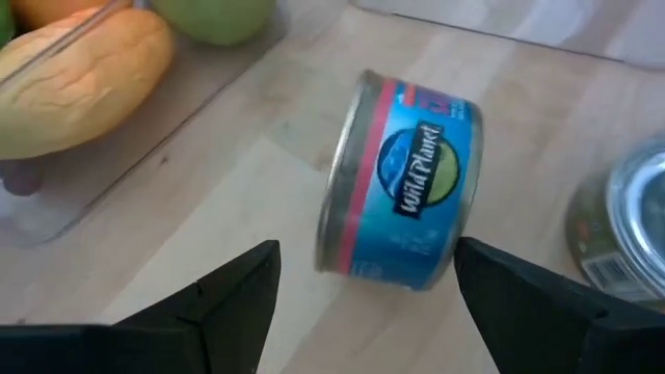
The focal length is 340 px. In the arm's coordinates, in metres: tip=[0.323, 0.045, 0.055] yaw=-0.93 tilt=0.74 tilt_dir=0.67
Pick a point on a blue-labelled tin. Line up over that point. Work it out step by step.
Blue-labelled tin: pixel (403, 187)
Spot straight below the gripper: (366, 249)
Offset right in the image ≈ 0.011 m
Offset up in the image ≈ 0.013 m
Image right, in the arm's axes = (cos(yaw), sin(yaw)) = (cos(-0.93), sin(-0.93)) = (0.598, -0.802)
Image up, in the arm's axes = (-sin(yaw), cos(yaw)) = (0.802, 0.598)
Move = offset right × image right + offset up × image up = 0.011 × (0.598, -0.802) + 0.013 × (0.802, 0.598) = (0.017, -0.001) m
Goal = tip + move = (0.323, 0.045) + (0.017, -0.001) = (0.340, 0.044) m
Length of the move = √(0.017² + (-0.001)²) = 0.017 m
Lined up to begin with (within 0.02 m)? 0.017 < 0.02, so yes
